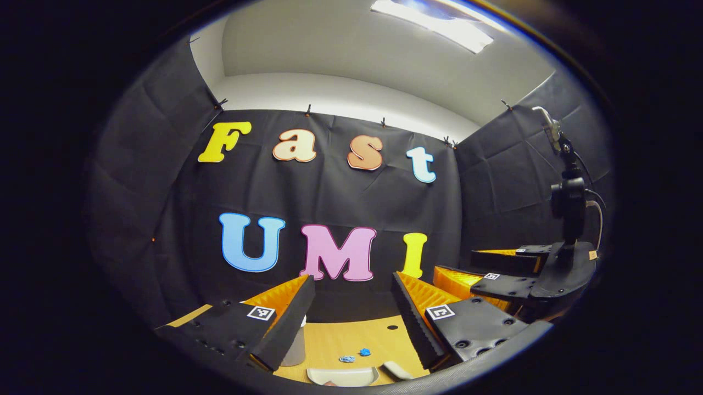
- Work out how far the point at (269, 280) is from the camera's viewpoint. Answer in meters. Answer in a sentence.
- The point at (269, 280) appears at a camera distance of 0.538 meters.
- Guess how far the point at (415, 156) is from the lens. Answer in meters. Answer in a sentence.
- The point at (415, 156) sits 0.845 meters from the camera.
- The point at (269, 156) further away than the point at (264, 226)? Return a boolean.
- true
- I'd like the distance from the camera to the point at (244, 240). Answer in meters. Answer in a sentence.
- Relative to the camera, the point at (244, 240) sits at a depth of 0.559 meters.
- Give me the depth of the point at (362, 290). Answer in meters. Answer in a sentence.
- The point at (362, 290) sits 0.599 meters from the camera.
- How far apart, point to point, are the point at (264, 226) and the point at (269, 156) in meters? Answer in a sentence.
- Measured point to point, the point at (264, 226) and the point at (269, 156) are 0.350 meters apart.
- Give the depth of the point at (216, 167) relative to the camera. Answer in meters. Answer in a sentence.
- The picture puts the point at (216, 167) at a depth of 0.616 meters.
